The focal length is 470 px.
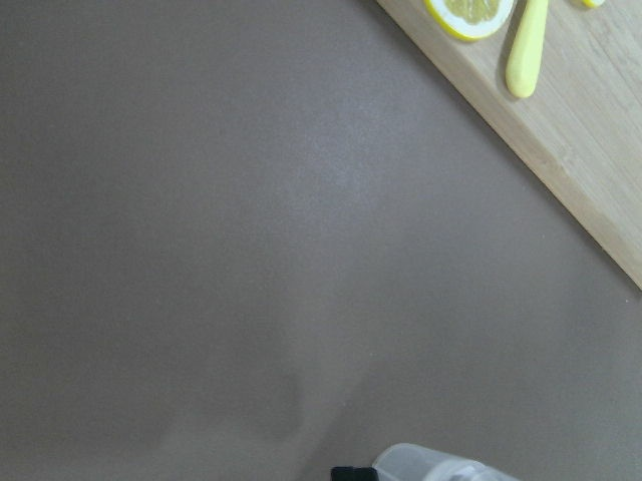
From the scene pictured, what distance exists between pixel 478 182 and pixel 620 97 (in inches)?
5.85

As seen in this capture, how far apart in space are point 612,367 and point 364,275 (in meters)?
0.215

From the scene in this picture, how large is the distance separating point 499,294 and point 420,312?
0.059 m

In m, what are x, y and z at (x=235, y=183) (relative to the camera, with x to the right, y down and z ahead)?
(-0.033, -0.023, 0.180)

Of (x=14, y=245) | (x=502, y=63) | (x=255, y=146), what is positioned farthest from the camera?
(x=502, y=63)

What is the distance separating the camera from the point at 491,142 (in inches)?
10.43

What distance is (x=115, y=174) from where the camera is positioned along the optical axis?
0.157 m

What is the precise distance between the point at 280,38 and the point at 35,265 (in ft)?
0.423

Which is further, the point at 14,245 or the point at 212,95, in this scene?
the point at 212,95

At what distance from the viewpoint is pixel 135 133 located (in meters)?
0.162

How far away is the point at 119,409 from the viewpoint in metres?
0.151

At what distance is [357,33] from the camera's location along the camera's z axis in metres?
0.220

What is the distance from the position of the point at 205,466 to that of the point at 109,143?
0.116 meters

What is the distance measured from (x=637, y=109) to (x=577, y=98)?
80 millimetres

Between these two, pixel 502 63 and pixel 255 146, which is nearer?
pixel 255 146

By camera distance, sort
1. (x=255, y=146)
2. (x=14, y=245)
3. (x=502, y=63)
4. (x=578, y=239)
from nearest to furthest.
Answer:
1. (x=14, y=245)
2. (x=255, y=146)
3. (x=502, y=63)
4. (x=578, y=239)

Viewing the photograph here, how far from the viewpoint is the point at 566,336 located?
28.6 cm

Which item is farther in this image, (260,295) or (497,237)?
(497,237)

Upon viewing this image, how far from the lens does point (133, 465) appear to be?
15.1 cm

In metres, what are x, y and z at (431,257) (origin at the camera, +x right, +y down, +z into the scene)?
(0.055, 0.007, 0.232)

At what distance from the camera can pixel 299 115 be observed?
0.650 feet

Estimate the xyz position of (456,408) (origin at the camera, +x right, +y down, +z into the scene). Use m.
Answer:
(0.067, 0.082, 0.231)

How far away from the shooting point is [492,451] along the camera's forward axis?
241 mm
